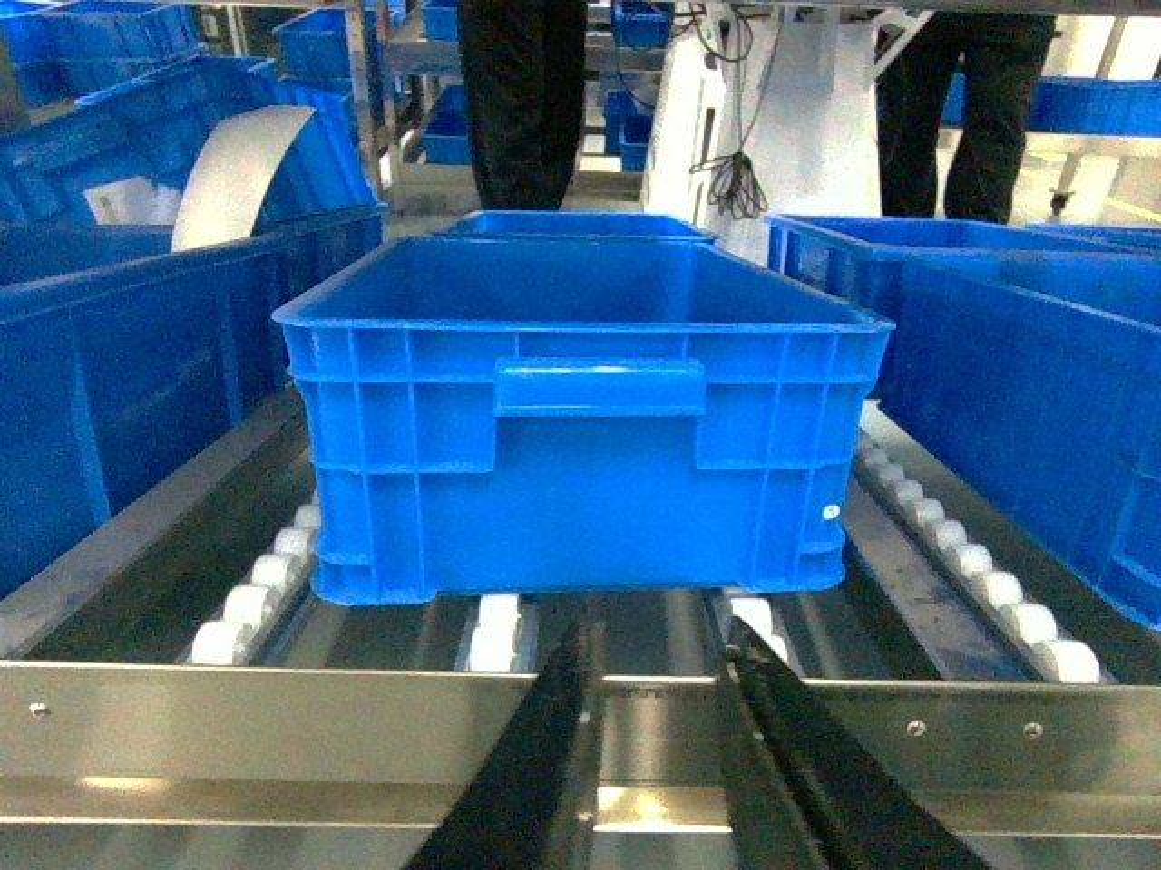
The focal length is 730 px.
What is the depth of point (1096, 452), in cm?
45.4
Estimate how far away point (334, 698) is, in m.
0.335
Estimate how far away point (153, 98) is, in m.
0.742
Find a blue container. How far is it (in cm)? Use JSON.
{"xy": [577, 415], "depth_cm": 36.3}
